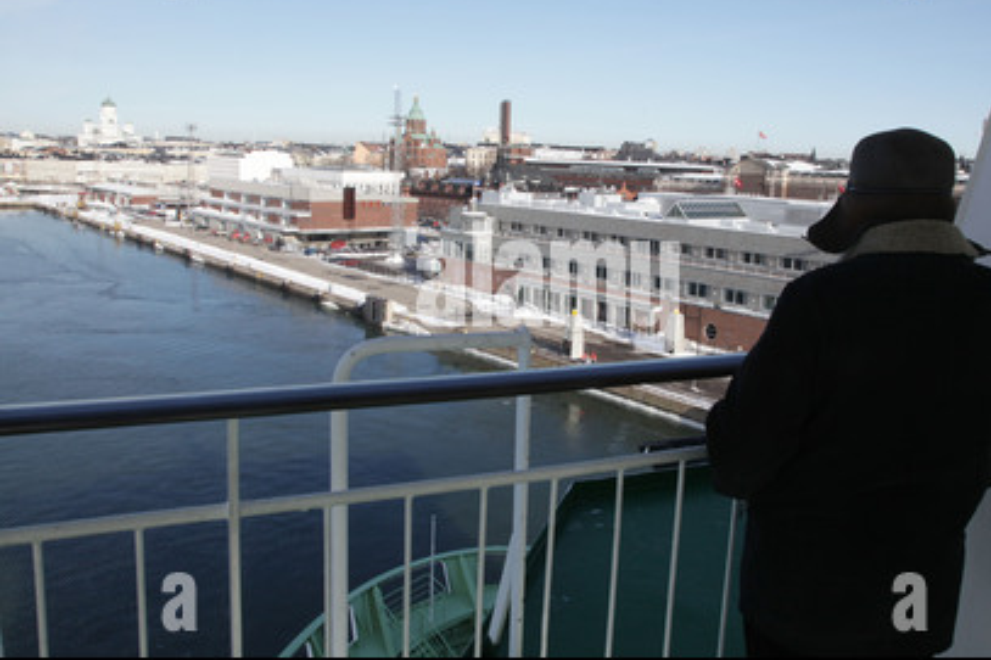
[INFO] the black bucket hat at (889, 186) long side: 1.0 ft
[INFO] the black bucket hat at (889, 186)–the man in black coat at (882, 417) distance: 1.3 ft
